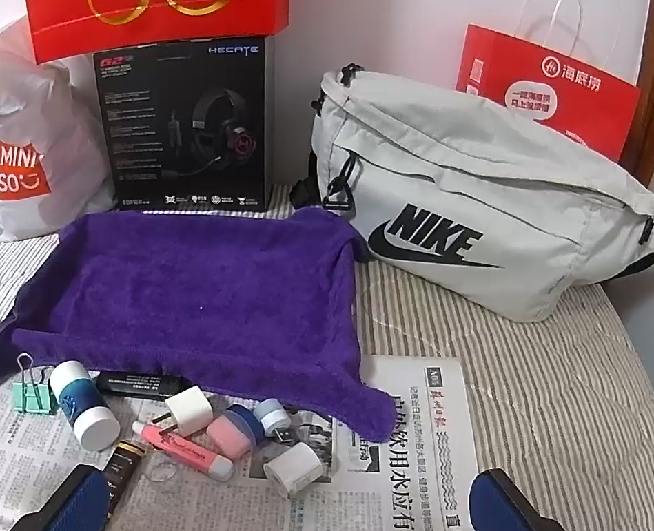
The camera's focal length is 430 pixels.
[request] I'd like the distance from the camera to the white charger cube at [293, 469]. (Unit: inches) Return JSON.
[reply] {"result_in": 10.1}
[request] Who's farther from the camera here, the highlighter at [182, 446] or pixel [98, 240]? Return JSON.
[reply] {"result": "pixel [98, 240]"}
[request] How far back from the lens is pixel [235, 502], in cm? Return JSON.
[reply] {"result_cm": 25.4}
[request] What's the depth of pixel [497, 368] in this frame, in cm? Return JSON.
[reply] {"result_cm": 37.5}
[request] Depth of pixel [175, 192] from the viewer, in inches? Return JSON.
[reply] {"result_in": 21.1}
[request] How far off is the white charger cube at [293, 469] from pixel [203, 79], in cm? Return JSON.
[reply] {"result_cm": 41.9}
